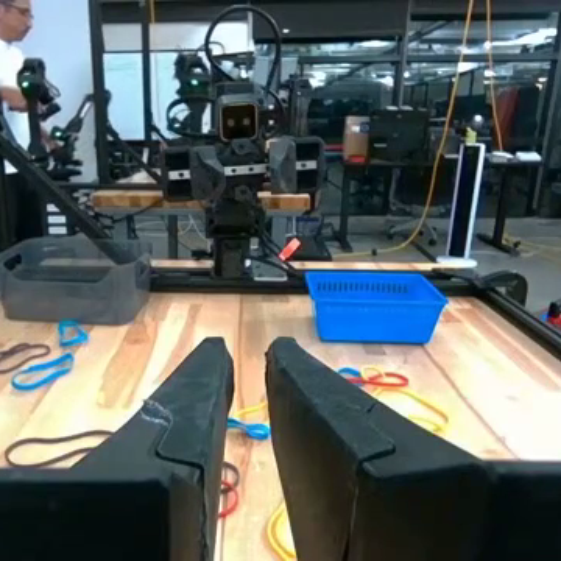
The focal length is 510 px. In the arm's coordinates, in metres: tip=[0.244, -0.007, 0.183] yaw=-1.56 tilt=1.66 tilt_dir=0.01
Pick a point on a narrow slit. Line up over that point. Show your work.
Narrow slit: pixel (250, 366)
Where the gripper would land: below the image
Gap right in the image ≈ 0.036 m
Gap up in the image ≈ 0.394 m
Image right, in the arm's axes = (cos(yaw), sin(yaw)) = (cos(-1.56), sin(-1.56)) = (0.011, -1.000)
Image up, in the arm's axes = (-sin(yaw), cos(yaw)) = (1.000, 0.011)
Move = gap right × image right + gap up × image up = 0.036 × (0.011, -1.000) + 0.394 × (1.000, 0.011) = (0.394, -0.032) m
New position = tip + move = (0.244, -0.007) + (0.394, -0.032) = (0.638, -0.039) m
Distance to move = √(0.394² + (-0.032)²) = 0.395 m
Lined up already (within 0.02 m)? 0.395 ≥ 0.02, so no
